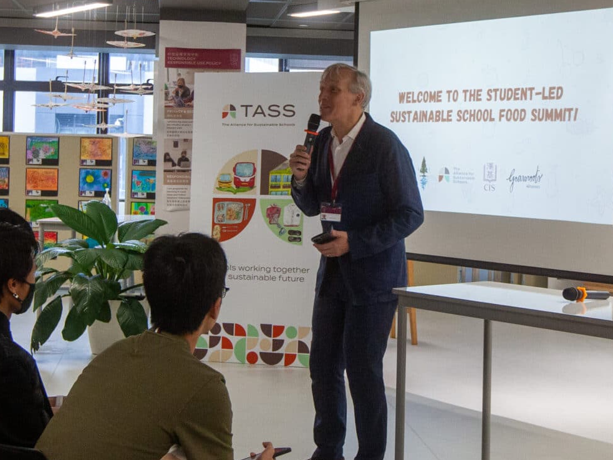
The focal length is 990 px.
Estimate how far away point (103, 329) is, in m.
6.484
